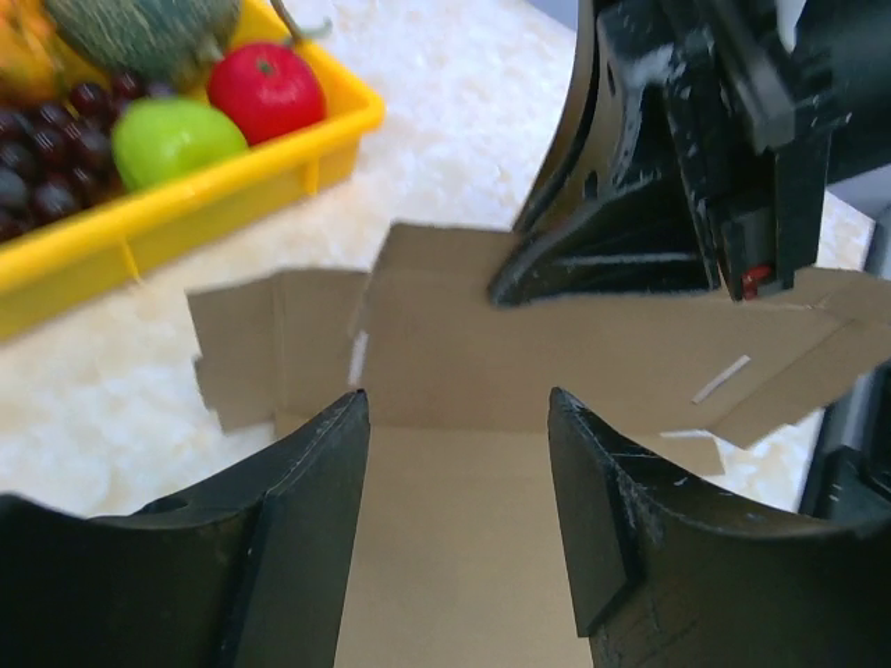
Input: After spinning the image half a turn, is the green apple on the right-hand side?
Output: Yes.
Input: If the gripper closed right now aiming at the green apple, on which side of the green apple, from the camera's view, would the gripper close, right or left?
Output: Right.
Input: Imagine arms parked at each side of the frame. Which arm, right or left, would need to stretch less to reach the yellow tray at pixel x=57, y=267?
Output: Left.
